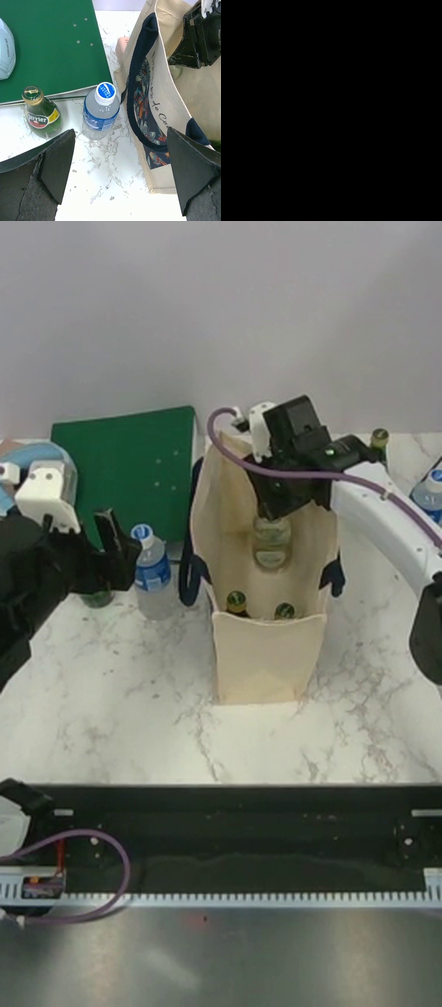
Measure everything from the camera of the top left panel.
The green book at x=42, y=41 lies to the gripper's left.
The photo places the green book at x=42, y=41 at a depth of 446 millimetres.
